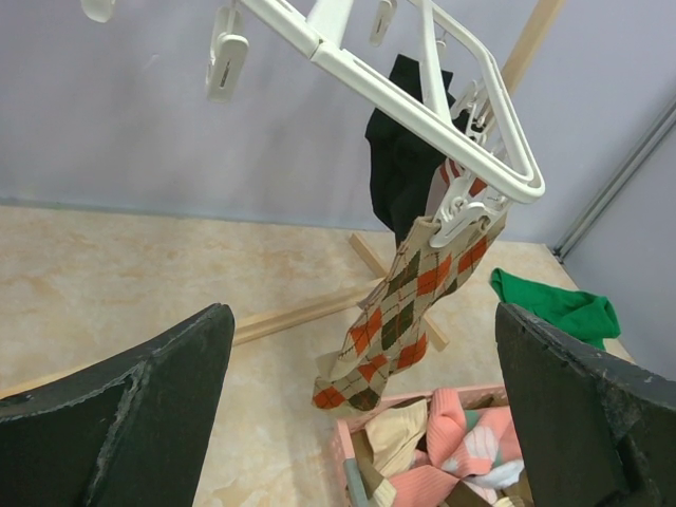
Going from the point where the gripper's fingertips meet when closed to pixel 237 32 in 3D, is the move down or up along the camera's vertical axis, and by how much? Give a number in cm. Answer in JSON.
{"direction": "up", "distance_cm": 14.1}

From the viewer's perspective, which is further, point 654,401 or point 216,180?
point 216,180

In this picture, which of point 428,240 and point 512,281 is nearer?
point 428,240

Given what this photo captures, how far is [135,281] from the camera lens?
0.670 m

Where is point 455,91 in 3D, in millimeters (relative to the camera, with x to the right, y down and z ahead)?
(202, -278, 770)

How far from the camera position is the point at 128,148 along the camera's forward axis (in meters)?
0.724

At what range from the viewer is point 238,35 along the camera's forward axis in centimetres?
24.7

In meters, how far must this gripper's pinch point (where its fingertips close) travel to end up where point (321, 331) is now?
0.559

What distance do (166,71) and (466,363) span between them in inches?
24.96

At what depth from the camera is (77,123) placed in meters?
0.681

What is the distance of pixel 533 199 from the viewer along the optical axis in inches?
10.78

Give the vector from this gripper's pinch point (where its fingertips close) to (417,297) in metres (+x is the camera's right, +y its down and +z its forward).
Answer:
(0.056, 0.016, 0.214)

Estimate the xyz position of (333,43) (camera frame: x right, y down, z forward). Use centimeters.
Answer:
(-0.2, -11.4, 24.7)

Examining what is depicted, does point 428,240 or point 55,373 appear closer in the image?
point 428,240

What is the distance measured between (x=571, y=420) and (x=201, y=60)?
0.688 meters

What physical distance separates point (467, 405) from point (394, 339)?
0.890 feet

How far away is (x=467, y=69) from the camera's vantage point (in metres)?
0.747

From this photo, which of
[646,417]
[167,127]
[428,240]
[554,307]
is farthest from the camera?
[554,307]

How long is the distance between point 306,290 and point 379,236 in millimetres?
236

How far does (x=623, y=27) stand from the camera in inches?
29.56

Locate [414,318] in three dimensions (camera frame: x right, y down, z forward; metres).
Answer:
(0.065, 0.055, 0.386)

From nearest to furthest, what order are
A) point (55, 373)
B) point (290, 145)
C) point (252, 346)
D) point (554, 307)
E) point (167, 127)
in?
point (55, 373), point (252, 346), point (167, 127), point (290, 145), point (554, 307)

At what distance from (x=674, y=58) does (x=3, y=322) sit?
3.780ft

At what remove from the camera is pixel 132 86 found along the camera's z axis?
66.2 cm

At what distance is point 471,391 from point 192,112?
0.573 m

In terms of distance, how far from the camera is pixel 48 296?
2.015 ft

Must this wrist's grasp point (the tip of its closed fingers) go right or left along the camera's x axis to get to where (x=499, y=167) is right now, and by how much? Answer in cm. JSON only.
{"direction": "right", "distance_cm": 9.0}
